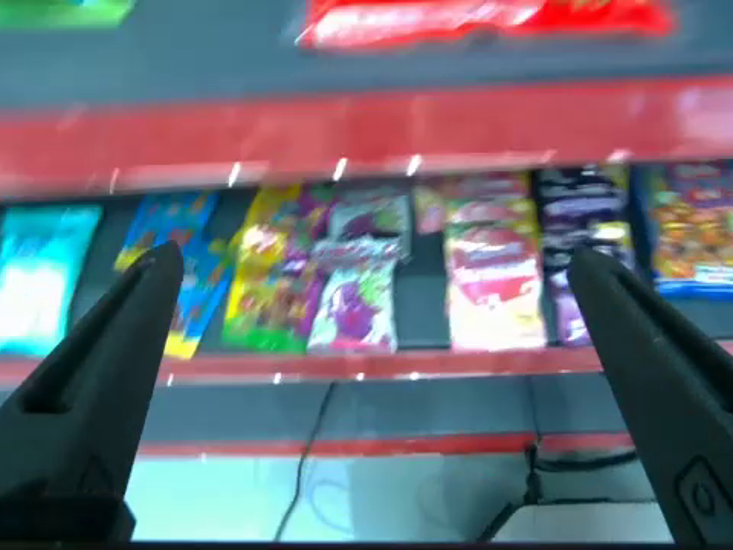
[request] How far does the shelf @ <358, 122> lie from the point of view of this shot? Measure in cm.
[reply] 25.7 centimetres.
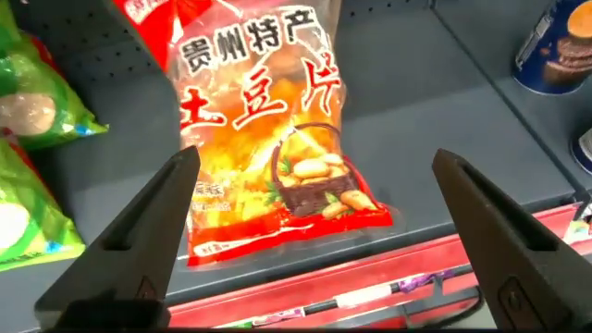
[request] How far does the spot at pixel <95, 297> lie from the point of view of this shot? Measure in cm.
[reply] 6.6 centimetres.
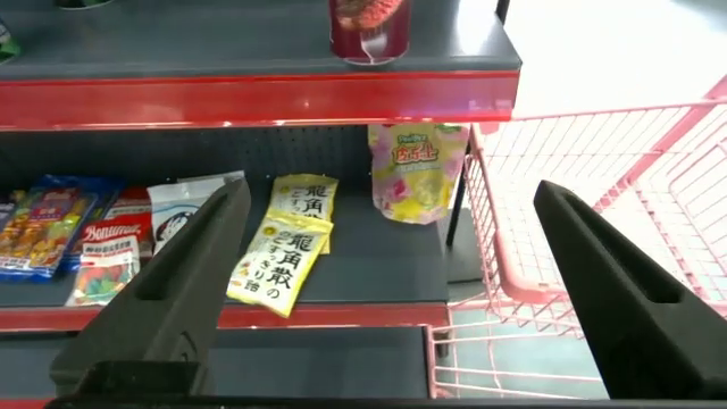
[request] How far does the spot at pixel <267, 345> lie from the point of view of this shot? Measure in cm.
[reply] 94.5 centimetres.
